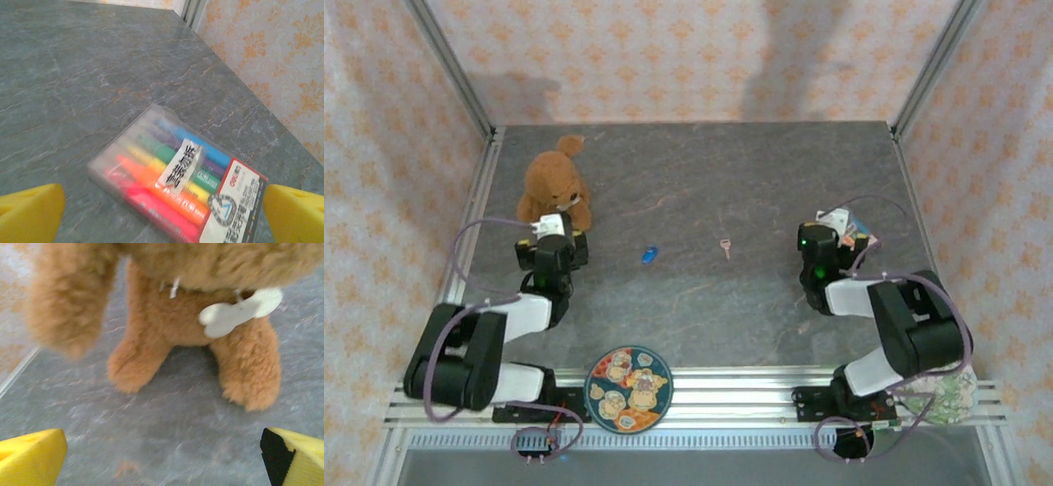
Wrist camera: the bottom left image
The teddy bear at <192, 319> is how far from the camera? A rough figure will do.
0.13 meters.
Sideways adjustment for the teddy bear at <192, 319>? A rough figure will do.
Right 0.02 meters.
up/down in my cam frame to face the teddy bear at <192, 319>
Up.
